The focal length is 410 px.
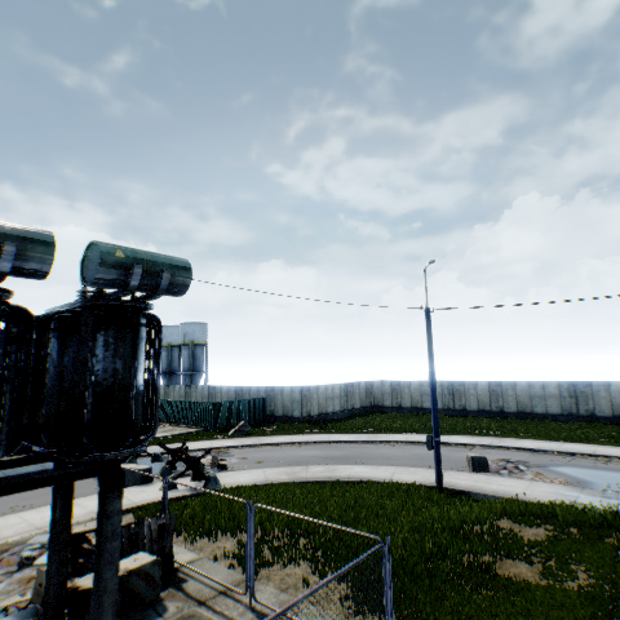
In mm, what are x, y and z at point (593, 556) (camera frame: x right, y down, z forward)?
(6925, 5999, 10016)

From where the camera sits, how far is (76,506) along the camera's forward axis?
17187 mm

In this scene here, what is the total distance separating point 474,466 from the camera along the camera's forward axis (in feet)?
67.5

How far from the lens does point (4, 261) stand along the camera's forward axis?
6.03 meters

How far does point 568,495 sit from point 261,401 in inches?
1191

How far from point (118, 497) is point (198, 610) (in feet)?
12.8

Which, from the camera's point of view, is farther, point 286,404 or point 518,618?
point 286,404

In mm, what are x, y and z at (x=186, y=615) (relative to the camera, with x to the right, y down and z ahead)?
(-2670, 6666, 9368)

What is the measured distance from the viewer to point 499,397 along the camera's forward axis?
3931 centimetres

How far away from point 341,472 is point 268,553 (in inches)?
354

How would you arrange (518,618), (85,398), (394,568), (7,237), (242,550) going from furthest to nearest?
(242,550) → (394,568) → (518,618) → (85,398) → (7,237)

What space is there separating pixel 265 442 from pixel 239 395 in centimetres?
1584

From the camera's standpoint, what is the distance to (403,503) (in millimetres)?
15400

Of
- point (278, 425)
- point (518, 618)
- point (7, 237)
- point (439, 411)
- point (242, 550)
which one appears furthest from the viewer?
point (439, 411)

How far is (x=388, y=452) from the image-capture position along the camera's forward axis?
26.3 metres

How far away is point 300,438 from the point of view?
103 ft

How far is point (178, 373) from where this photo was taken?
2505 inches

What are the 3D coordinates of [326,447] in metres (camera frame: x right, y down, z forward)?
(1.16, 9.44, 28.66)

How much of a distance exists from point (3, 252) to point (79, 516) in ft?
45.4

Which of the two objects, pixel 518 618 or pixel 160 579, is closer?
pixel 518 618

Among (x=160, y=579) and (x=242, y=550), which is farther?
(x=242, y=550)

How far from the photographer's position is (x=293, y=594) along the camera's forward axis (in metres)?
10.3

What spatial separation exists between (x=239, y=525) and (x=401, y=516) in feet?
17.9
